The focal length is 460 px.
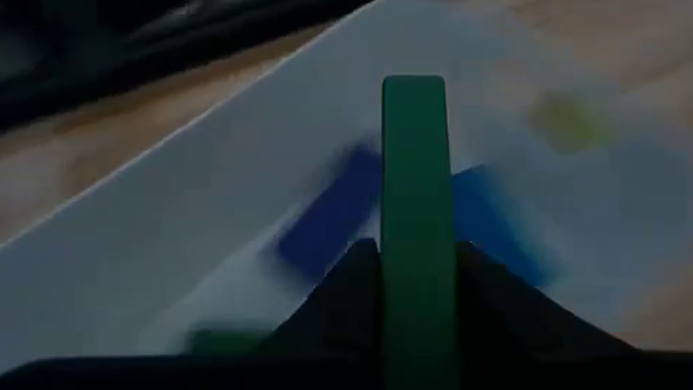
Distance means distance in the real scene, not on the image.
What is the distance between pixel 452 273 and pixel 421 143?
29 millimetres

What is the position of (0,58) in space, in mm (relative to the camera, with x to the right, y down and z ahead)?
(-200, -79, 274)

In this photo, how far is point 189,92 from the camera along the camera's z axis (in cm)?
27.2

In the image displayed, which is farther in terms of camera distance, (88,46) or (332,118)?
(88,46)

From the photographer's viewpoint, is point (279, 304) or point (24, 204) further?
point (24, 204)

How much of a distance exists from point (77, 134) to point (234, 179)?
0.134 m

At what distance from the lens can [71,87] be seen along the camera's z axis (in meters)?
0.261

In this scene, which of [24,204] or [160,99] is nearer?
[24,204]

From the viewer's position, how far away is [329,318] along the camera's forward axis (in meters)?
0.067

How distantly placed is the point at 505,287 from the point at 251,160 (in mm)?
131

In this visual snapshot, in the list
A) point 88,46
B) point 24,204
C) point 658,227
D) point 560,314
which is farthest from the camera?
point 88,46

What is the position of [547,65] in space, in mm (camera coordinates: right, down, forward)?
(120, -77, 264)

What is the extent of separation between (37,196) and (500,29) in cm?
28.0

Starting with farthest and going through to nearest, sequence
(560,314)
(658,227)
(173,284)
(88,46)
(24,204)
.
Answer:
(88,46) → (24,204) → (658,227) → (173,284) → (560,314)

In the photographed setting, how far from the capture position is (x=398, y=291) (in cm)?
8.2

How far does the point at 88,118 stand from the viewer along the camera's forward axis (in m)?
0.268

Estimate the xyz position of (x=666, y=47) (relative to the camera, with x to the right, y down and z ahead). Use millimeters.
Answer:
(197, -91, 267)

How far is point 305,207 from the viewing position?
219 millimetres

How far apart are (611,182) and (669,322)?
0.231 feet

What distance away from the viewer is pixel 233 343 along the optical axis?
0.176 metres

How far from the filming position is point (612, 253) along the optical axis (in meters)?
0.204

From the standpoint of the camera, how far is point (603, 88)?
0.253 metres

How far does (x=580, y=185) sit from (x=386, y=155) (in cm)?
16.7
